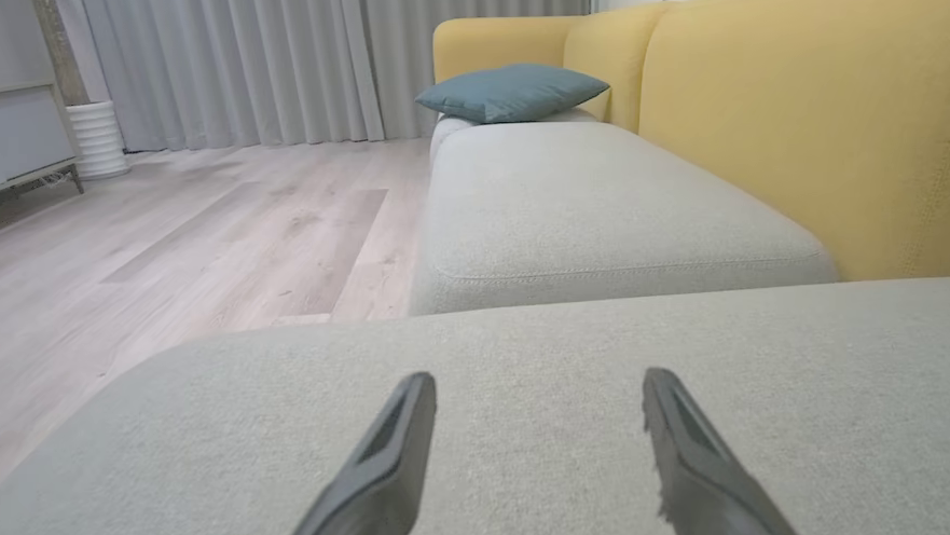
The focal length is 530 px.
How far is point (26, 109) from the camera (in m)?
2.112
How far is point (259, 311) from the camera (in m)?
1.309
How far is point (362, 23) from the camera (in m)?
3.190
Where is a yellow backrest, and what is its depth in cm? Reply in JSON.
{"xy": [921, 98], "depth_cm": 59.3}
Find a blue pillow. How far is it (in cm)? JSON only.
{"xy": [519, 93], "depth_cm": 161.2}
